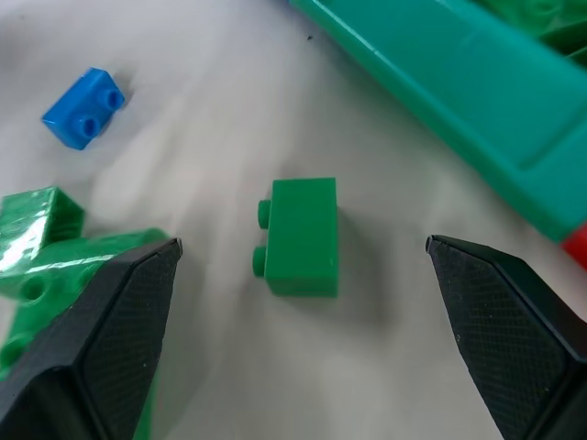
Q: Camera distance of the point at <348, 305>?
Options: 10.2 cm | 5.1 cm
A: 10.2 cm
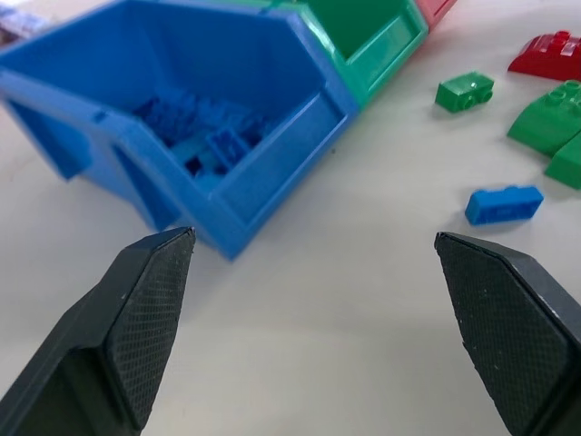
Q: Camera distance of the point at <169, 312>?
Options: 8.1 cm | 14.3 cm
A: 8.1 cm
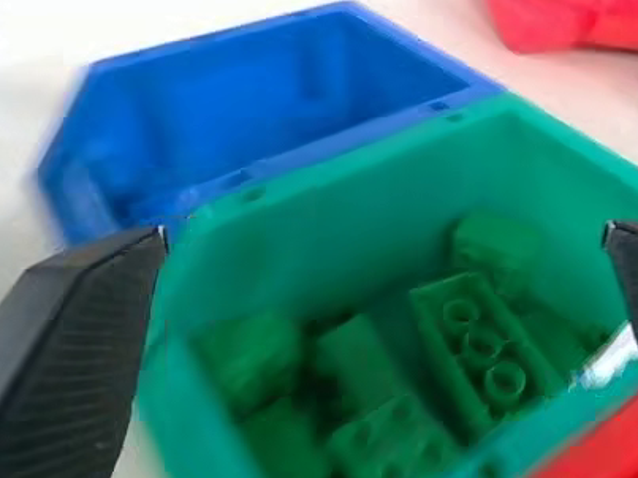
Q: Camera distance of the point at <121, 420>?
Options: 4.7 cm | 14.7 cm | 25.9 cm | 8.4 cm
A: 8.4 cm
